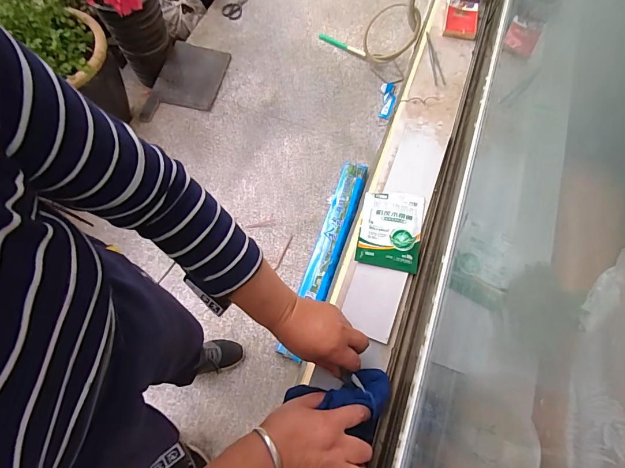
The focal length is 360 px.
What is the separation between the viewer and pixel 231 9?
72.85 inches

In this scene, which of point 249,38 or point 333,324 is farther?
point 249,38

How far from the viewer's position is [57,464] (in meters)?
0.276

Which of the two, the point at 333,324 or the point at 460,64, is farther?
the point at 460,64

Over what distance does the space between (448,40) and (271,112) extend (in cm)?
100.0

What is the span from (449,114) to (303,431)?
0.600 meters

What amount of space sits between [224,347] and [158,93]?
120.3 centimetres

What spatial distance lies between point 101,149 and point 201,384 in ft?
3.684

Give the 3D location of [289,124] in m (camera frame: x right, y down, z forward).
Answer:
(-0.102, -0.495, 1.627)

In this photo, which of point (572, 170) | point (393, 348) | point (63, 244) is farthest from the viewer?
point (572, 170)

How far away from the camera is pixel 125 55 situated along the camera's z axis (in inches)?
67.71

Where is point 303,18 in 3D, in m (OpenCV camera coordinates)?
(-0.047, -1.098, 1.835)

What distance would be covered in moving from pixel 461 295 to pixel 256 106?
138.1cm

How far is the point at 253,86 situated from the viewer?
1679 mm

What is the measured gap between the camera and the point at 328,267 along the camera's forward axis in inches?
52.47

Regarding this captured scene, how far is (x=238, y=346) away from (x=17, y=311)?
1.086 metres

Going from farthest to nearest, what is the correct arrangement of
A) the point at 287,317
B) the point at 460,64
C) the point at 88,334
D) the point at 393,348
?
the point at 460,64
the point at 393,348
the point at 287,317
the point at 88,334

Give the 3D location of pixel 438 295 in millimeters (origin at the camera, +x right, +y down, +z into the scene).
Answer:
(166, 81, 474)

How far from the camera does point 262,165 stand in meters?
1.541

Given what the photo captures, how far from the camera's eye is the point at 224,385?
1228 mm

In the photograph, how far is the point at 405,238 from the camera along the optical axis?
578mm

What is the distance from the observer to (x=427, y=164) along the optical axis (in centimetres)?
63.2

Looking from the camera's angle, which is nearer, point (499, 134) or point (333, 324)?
point (333, 324)
